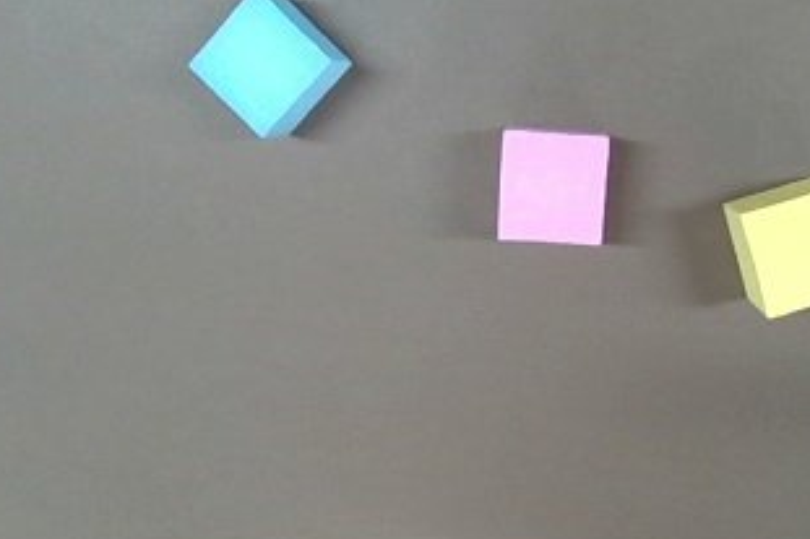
Would a left-to-right scan of this photo reach the yellow block seen at column 795, row 235 before the light blue block seen at column 269, row 63?
a: no b: yes
a
If the arm carries something sideways from the yellow block seen at column 795, row 235 to the light blue block seen at column 269, row 63, which direction does it move across the picture, left or right?
a: left b: right
a
